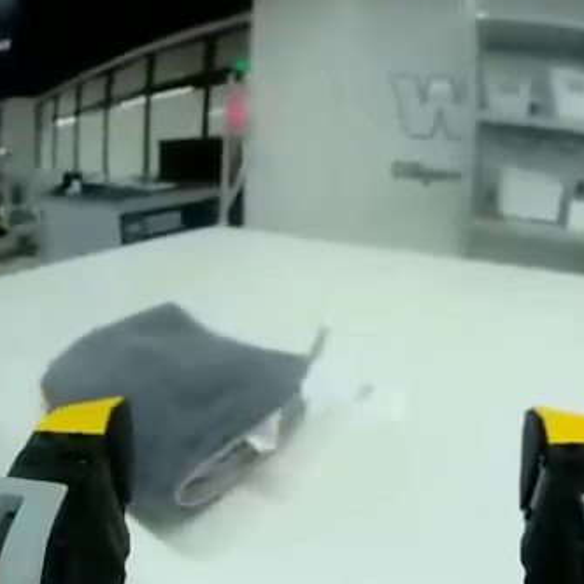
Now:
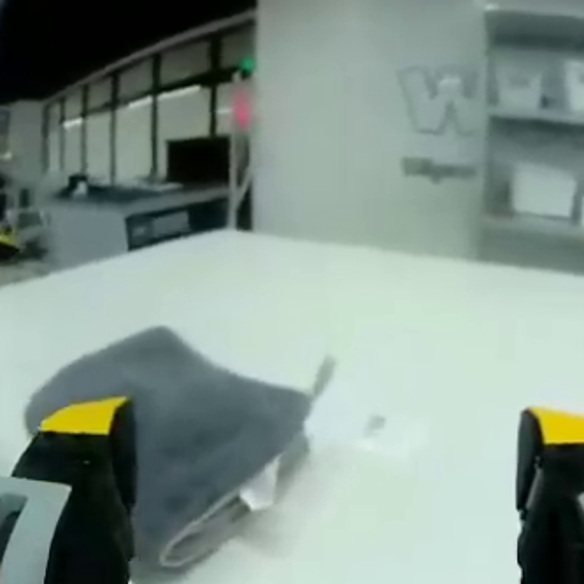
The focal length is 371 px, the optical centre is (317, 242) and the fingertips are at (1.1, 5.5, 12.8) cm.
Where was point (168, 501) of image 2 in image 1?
[182, 442]
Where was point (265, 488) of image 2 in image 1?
[269, 435]
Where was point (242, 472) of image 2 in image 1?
[247, 421]
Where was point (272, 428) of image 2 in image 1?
[272, 386]
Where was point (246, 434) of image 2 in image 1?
[249, 389]
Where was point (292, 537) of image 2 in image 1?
[292, 484]
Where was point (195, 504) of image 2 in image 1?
[208, 444]
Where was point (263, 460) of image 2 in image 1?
[266, 412]
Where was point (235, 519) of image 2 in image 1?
[241, 466]
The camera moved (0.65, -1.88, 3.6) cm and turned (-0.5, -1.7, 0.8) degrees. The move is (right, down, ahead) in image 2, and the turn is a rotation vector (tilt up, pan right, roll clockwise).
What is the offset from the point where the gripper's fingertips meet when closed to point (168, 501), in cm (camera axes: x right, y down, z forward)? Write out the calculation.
In image 1: (182, 442)
Lens distortion: too large to triangulate
Estimated depth: about 14.0 cm
Right of the camera: about -7.4 cm
Down from the camera: about 12.8 cm
Offset = (right, down, depth) - fingertips = (-7.4, 12.8, 14.0) - (1.1, 5.5, 12.8) = (-8.5, 7.3, 1.2) cm
Between the fingers? no
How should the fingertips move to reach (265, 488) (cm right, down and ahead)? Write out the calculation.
In image 1: (269, 435)
Lens distortion: too large to triangulate
Estimated depth: about 17.2 cm
Right of the camera: about -2.9 cm
Down from the camera: about 13.7 cm
Offset = (right, down, depth) - fingertips = (-2.9, 13.7, 17.2) - (1.1, 5.5, 12.8) = (-4.0, 8.2, 4.4) cm
Between the fingers? no
